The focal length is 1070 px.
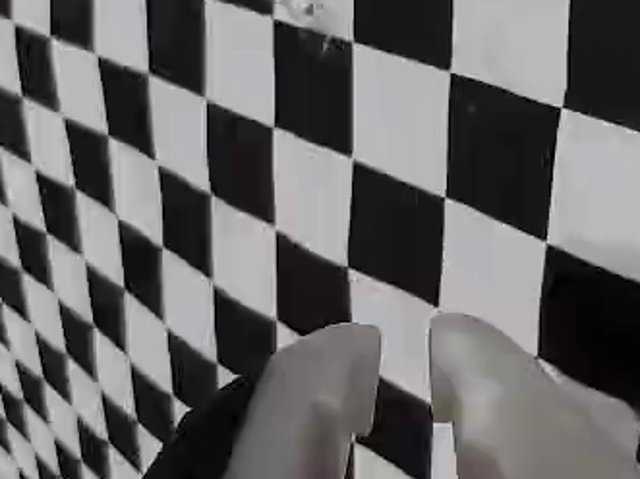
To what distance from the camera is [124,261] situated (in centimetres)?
25.0

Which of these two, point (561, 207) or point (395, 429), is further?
point (395, 429)

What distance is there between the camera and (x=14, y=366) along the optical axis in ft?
1.114

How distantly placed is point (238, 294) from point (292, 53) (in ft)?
0.189

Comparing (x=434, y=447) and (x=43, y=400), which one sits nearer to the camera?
(x=434, y=447)

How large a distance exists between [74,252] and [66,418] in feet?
0.233

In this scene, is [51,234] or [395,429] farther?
[51,234]

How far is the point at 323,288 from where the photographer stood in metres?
0.194

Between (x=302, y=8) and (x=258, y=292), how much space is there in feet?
0.203

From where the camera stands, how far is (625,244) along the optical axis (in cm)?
14.0

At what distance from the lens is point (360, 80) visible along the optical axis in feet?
0.552

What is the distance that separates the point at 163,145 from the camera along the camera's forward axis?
8.64 inches

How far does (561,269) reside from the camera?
15.0 cm

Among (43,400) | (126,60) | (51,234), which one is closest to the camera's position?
(126,60)

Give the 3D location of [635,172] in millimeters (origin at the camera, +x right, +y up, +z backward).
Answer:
(41, 8, -134)

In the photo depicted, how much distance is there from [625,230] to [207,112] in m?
0.093

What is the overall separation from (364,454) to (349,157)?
2.43 inches

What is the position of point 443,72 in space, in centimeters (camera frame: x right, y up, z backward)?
(1.8, 2.4, -15.4)

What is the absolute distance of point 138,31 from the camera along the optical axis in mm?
213

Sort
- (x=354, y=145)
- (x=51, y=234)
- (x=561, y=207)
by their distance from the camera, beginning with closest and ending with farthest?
(x=561, y=207) → (x=354, y=145) → (x=51, y=234)

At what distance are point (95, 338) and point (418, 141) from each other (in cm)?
14.5

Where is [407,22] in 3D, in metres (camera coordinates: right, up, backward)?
(0.013, 0.032, -0.156)

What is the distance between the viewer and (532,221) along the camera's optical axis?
15.1 centimetres
